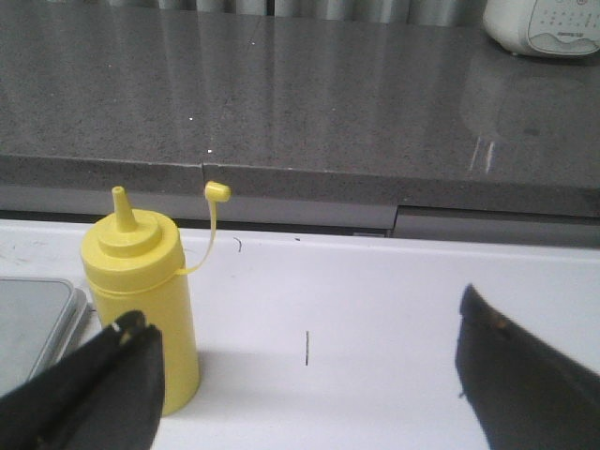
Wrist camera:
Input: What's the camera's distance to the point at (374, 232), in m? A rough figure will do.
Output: 0.57 m.
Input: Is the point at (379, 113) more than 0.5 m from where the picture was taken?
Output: Yep.
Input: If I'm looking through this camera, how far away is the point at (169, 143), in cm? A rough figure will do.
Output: 53 cm.
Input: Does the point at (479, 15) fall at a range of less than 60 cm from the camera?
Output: Nope.
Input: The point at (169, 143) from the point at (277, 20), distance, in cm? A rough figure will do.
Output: 56 cm.
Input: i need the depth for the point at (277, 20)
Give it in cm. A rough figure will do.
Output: 97 cm.
